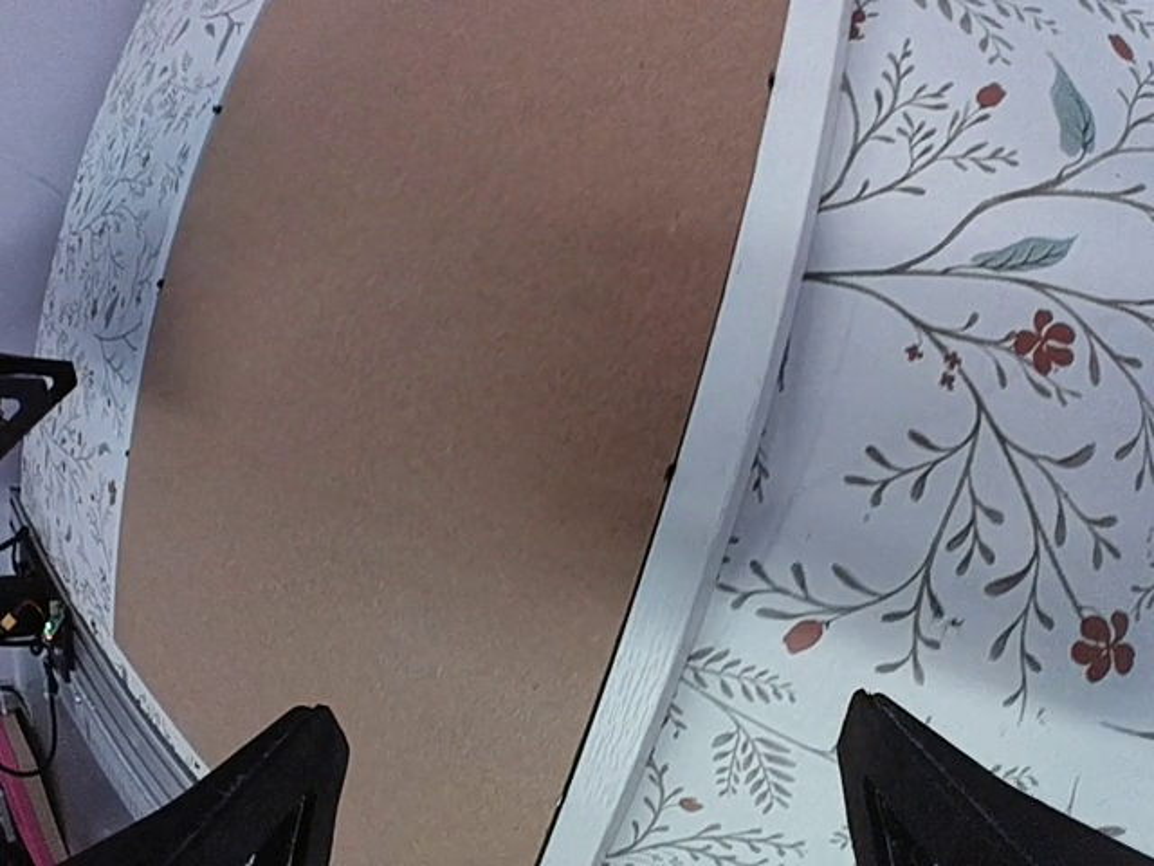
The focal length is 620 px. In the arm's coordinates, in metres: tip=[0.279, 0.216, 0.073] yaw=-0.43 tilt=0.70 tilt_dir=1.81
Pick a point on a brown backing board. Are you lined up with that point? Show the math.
Brown backing board: at (446, 275)
Spot straight below the gripper: (704, 647)
Error right in the picture ≈ -0.076 m
Error up in the picture ≈ 0.110 m
Picture right, in the arm's axes = (cos(yaw), sin(yaw)) = (cos(-0.43), sin(-0.43)) = (0.909, -0.417)
Picture up, in the arm's axes = (-sin(yaw), cos(yaw)) = (0.417, 0.909)
Move = error right * picture right + error up * picture up = -0.076 * (0.909, -0.417) + 0.110 * (0.417, 0.909) = (-0.023, 0.132) m
New position = tip + move = (0.279, 0.216) + (-0.023, 0.132) = (0.256, 0.348) m
Length of the move = sqrt((-0.023)^2 + 0.132^2) = 0.134 m
Lined up (within 0.02 m)? 0.134 >= 0.02, so no
